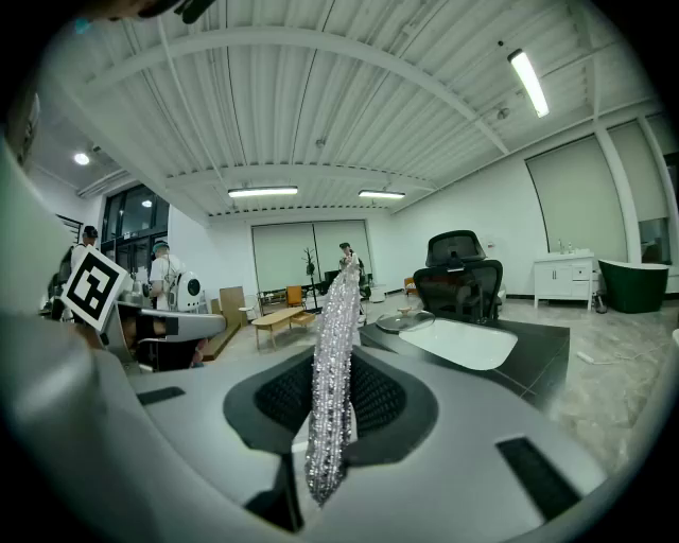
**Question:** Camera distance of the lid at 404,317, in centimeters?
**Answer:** Roughly 80.7 centimeters.

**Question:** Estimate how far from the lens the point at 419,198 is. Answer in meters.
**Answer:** Roughly 3.975 meters.

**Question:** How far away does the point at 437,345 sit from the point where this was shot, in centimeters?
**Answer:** Roughly 49.7 centimeters.

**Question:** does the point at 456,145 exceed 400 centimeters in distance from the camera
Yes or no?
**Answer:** No.

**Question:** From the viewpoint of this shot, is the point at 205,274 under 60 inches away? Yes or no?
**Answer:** No.

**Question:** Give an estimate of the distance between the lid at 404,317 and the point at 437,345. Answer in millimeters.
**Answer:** Roughly 311 millimeters.

